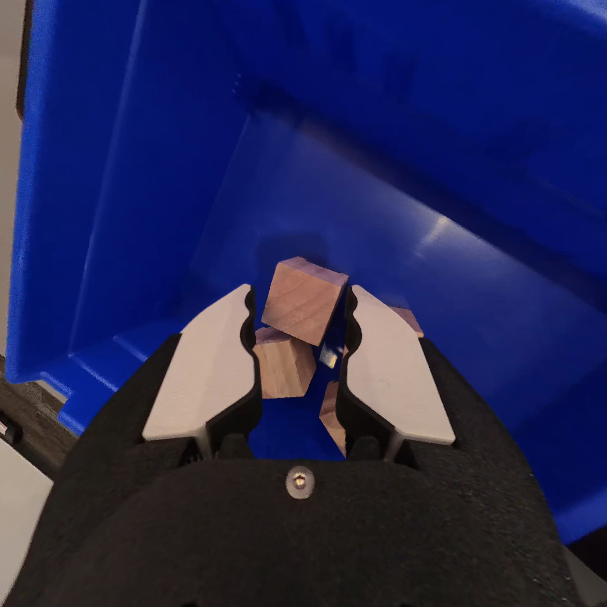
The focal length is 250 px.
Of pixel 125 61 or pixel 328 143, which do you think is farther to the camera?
pixel 328 143

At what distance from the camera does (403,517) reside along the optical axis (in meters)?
0.045

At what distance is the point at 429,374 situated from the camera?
7.8 cm

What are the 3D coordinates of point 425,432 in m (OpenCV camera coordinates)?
(0.030, 0.032, 0.062)

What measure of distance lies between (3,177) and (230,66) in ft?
0.845

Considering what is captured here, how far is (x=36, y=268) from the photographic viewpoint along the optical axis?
0.113 meters

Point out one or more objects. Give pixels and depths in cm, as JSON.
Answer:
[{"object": "tilted plain wooden cube", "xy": [300, 307], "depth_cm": 14.6}, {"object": "blue bin", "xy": [131, 197], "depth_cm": 13.0}]

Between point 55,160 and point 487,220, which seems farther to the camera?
point 487,220

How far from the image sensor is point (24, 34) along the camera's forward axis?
18.9 centimetres

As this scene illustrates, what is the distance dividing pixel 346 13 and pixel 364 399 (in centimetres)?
11.5

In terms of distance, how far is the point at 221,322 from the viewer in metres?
0.098

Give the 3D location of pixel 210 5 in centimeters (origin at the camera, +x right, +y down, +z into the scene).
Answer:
(-3.9, -12.5, 10.7)

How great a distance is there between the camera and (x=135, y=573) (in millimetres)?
39

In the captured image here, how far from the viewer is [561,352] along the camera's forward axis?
15.2 centimetres

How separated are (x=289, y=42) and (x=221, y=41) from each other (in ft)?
0.129

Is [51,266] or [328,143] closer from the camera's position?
[51,266]

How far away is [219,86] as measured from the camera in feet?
0.439

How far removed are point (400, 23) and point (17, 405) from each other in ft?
8.965
